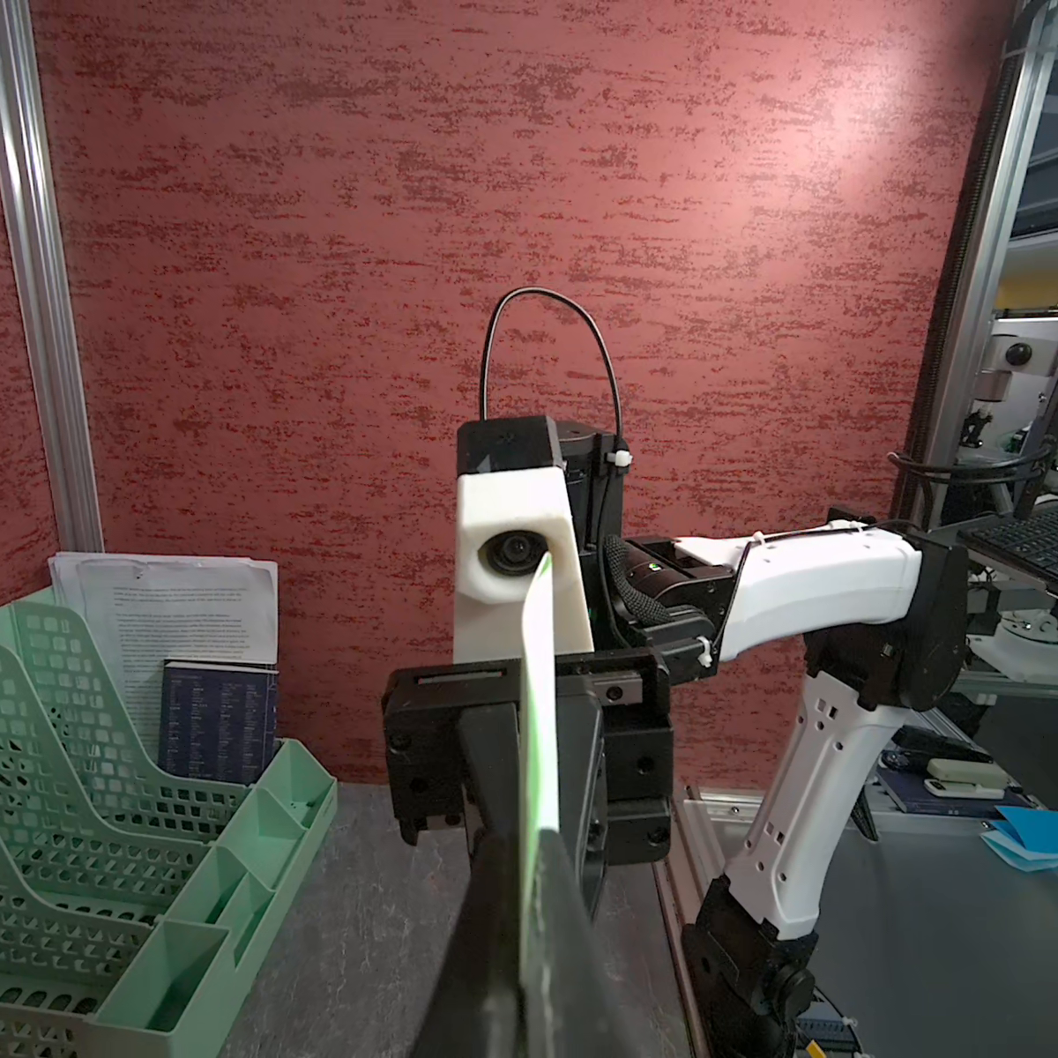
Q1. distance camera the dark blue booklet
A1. ~699 millimeters.

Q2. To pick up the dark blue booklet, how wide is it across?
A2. ~132 millimeters.

